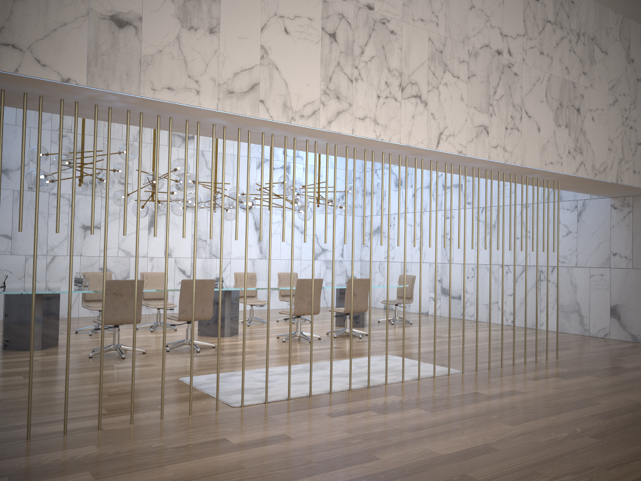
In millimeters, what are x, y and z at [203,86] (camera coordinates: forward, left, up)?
(4417, 929, 1223)

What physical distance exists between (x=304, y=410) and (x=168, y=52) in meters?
3.14

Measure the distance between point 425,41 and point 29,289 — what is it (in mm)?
5731

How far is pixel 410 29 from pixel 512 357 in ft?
15.2

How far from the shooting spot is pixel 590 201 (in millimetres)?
10174

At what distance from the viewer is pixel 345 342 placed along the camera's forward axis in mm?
8697

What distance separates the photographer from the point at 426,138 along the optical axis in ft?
19.1

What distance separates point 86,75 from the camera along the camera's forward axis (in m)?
3.92

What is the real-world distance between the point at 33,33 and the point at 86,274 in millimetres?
6342

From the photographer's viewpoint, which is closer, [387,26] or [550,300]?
[387,26]

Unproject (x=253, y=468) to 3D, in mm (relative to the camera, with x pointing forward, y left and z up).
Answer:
(3486, 419, -1429)

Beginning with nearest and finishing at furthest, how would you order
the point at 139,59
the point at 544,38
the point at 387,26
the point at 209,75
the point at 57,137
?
the point at 139,59, the point at 209,75, the point at 387,26, the point at 544,38, the point at 57,137

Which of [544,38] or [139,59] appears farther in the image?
[544,38]

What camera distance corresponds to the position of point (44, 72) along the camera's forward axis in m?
3.76

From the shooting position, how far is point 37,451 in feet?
12.1

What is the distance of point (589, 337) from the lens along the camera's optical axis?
389 inches

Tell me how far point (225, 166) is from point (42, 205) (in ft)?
13.4

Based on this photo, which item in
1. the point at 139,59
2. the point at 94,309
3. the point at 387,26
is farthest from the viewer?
the point at 94,309

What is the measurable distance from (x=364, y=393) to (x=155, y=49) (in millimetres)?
3634

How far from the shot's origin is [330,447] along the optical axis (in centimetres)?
390

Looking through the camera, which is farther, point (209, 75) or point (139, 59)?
point (209, 75)

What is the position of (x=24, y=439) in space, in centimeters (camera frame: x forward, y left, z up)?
(392, 209, -141)

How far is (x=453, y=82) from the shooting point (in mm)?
6086
